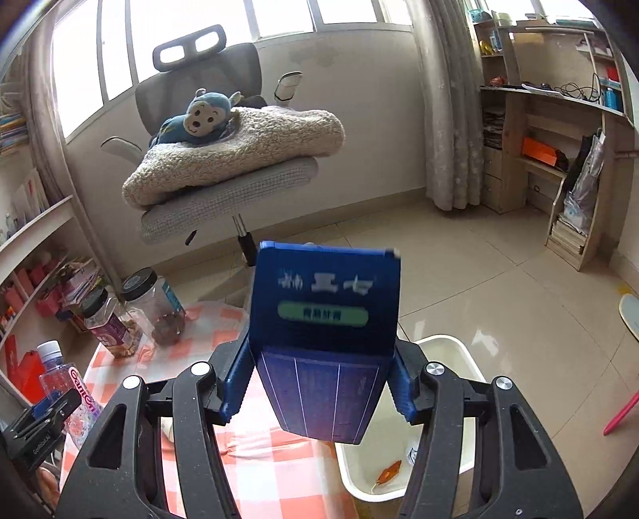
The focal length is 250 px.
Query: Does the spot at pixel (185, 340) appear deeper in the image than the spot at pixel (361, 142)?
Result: Nope.
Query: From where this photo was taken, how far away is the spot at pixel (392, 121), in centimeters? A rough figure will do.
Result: Approx. 116 cm.
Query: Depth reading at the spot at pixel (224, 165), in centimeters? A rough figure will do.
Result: Approx. 46 cm.
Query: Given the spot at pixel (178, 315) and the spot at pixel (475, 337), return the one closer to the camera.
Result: The spot at pixel (178, 315).
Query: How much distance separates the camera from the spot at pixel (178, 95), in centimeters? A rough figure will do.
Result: Approx. 70 cm.
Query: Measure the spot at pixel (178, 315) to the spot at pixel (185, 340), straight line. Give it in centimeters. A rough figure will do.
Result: Approx. 6 cm.
